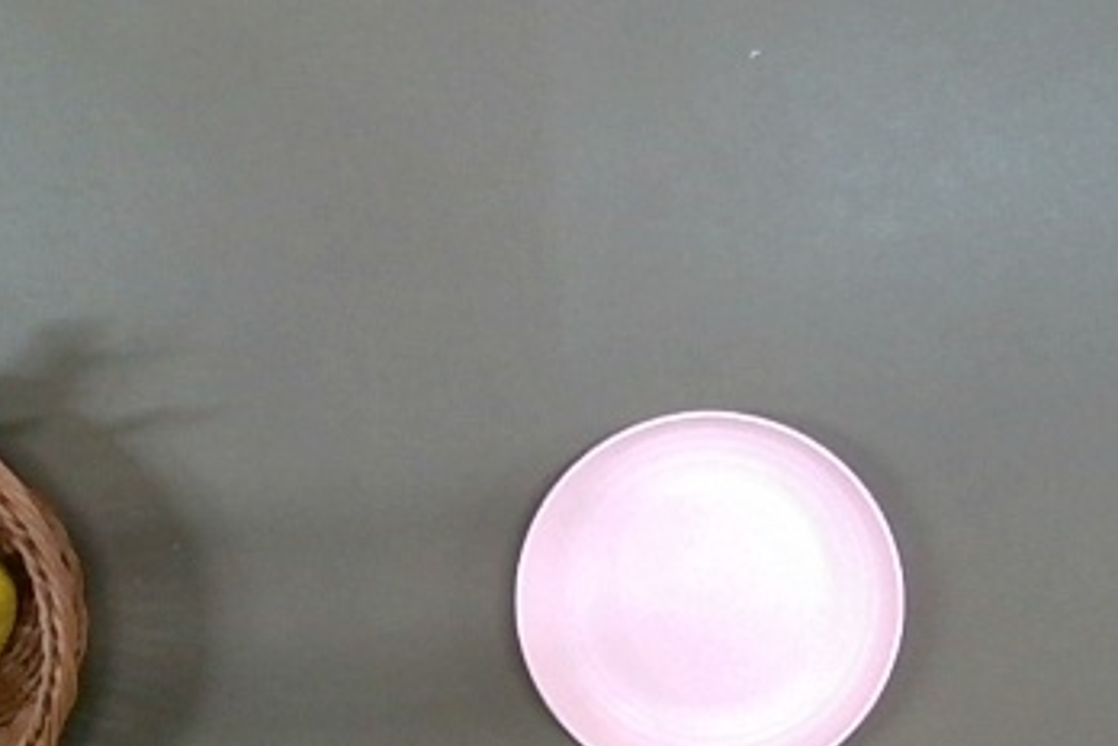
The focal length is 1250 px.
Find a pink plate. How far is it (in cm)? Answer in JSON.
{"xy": [708, 596], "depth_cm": 64.3}
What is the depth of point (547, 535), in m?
0.635
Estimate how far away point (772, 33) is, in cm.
62.3
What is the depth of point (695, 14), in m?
0.623
